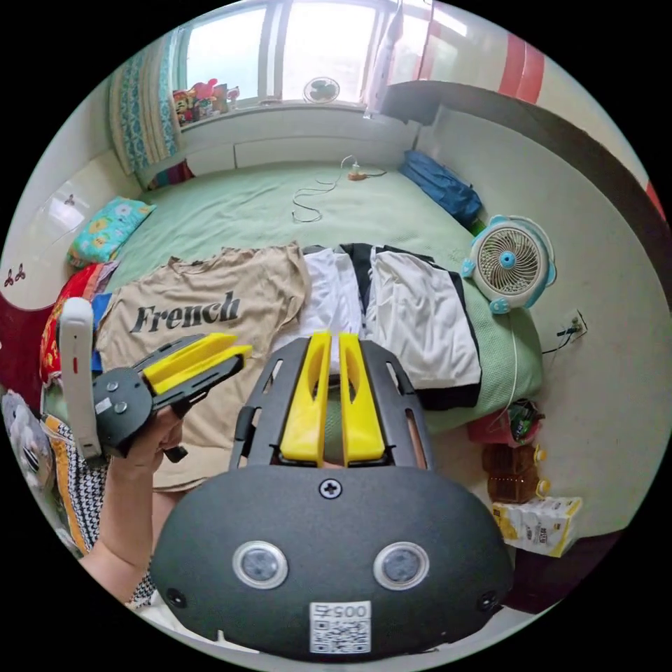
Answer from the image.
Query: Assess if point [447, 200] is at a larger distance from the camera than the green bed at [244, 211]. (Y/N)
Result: Y
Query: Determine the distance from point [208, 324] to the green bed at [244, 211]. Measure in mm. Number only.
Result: 562
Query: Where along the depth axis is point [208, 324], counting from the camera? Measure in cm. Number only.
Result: 41.8
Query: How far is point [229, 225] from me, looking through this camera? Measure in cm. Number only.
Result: 59.8
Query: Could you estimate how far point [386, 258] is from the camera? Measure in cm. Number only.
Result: 39.4
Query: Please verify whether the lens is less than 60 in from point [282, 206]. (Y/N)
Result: Y
